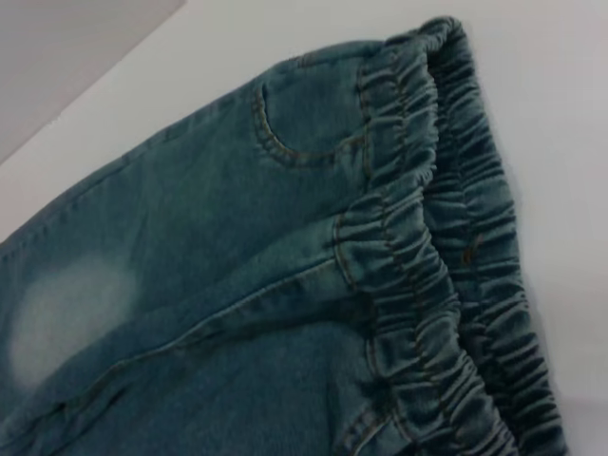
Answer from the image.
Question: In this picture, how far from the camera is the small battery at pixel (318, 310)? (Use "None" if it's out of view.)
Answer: None

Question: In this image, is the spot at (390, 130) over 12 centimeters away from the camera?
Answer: yes

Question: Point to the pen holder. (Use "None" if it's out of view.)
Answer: None

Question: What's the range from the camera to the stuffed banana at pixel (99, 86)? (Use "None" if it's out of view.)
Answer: None

